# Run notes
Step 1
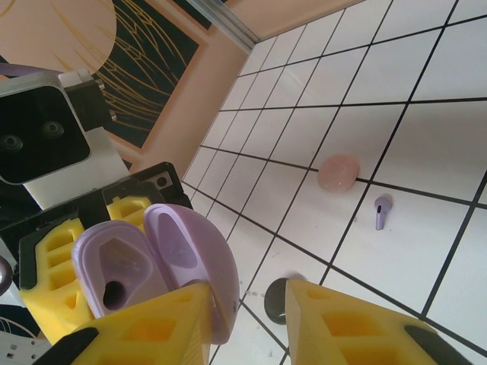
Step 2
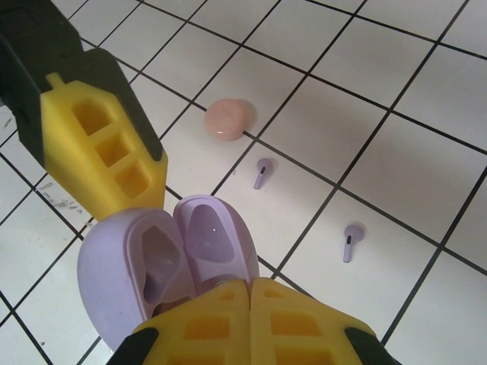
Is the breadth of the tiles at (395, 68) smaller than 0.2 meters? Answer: Yes
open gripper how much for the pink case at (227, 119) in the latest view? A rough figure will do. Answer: 0.05 meters
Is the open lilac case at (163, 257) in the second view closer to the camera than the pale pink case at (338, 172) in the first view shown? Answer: Yes
